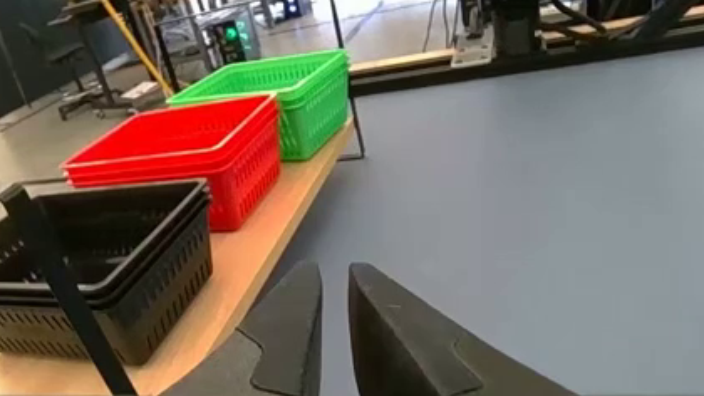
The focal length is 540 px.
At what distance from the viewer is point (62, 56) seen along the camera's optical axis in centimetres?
450.0

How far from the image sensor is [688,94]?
22.14 inches

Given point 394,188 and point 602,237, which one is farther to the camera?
point 394,188

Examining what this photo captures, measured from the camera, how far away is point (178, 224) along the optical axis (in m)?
0.299

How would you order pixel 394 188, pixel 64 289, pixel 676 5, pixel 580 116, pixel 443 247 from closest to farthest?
pixel 64 289 < pixel 443 247 < pixel 394 188 < pixel 580 116 < pixel 676 5

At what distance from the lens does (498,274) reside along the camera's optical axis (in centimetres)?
37.7

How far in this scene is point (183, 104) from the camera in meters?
0.462

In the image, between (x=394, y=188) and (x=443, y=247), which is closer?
(x=443, y=247)

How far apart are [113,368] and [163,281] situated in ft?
0.262

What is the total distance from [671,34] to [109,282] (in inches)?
27.30

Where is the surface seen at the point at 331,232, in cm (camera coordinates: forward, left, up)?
(47.1, 2.0, -3.0)

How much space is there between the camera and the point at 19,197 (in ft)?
0.586

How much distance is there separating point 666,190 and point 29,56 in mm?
4910

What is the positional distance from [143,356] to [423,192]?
11.52 inches

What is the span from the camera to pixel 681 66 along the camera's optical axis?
0.629 meters

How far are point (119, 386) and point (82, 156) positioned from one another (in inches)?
9.32

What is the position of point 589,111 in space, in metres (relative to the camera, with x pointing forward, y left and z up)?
(0.576, -0.235, 0.086)

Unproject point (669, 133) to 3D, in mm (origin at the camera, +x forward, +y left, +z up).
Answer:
(502, -271, 55)

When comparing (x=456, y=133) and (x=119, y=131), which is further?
(x=456, y=133)

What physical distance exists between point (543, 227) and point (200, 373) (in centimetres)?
38.7

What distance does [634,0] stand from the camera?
0.950m

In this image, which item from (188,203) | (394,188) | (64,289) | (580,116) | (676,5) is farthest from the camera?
(676,5)

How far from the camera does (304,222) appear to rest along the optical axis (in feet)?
1.625
